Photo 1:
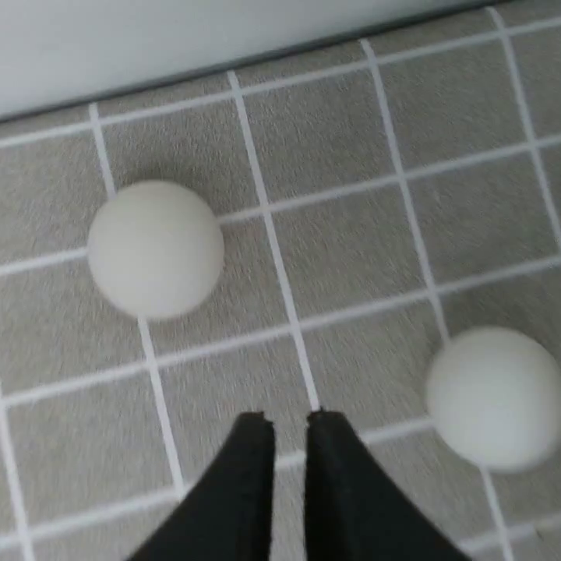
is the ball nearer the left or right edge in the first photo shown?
Left

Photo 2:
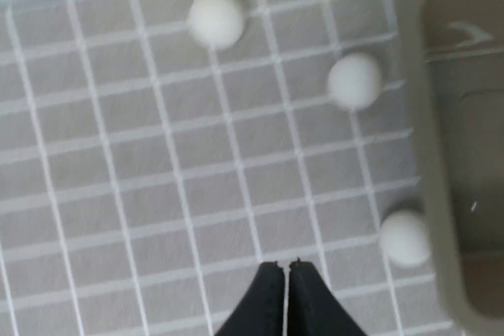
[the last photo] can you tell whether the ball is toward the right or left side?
Right

